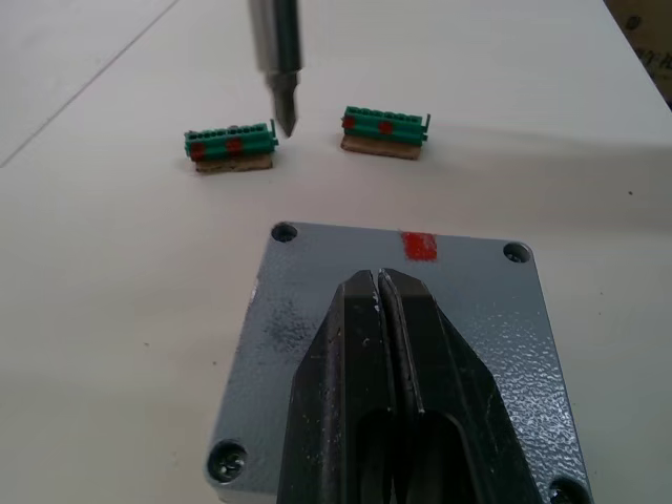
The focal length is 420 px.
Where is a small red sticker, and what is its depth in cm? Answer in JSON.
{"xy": [418, 244], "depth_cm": 12.1}
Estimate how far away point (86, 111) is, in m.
0.263
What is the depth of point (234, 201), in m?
0.213
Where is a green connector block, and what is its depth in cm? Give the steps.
Pixel: (391, 126)
Endpoints: (342, 121), (427, 130)
Size in the image = sqrt((427 - 342)^2 + (130 - 121)^2) = 85 px
Actual size: about 4.7 cm
Distance from the camera = focal length * actual size / size in the image = 420 * 4.7 / 85 = 23.2 cm
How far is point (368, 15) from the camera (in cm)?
36.3
